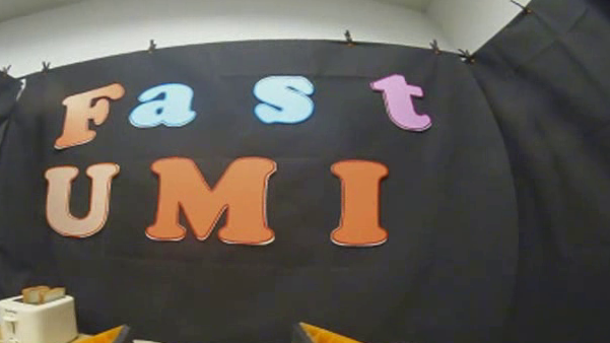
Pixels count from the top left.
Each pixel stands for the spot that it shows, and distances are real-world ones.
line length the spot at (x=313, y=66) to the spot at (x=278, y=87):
4.3 inches
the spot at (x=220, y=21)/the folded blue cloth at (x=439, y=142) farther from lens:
no folded blue cloth visible
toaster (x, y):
(x=37, y=320)
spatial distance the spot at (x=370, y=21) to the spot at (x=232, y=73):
34.2 inches
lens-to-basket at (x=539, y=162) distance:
no basket visible
